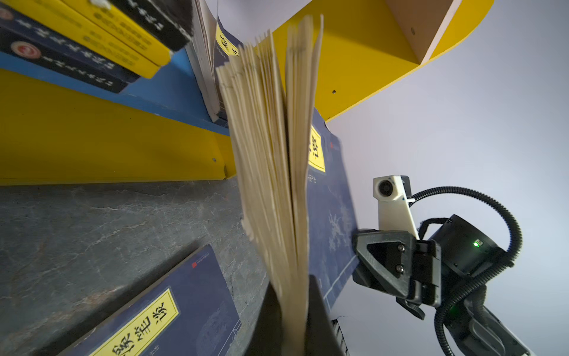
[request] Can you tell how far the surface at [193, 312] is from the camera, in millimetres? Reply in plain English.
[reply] Approximately 247mm.
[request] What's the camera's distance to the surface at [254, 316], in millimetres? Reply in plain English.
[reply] It's roughly 349mm from the lens.
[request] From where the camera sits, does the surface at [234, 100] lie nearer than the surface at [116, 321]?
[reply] Yep.
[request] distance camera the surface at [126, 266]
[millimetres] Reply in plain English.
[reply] Looks like 216mm.
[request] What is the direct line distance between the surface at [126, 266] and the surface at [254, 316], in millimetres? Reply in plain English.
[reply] 224mm or so.
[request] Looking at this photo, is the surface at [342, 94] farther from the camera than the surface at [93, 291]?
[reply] Yep.
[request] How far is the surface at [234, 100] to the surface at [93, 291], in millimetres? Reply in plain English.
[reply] About 234mm, straight-line.
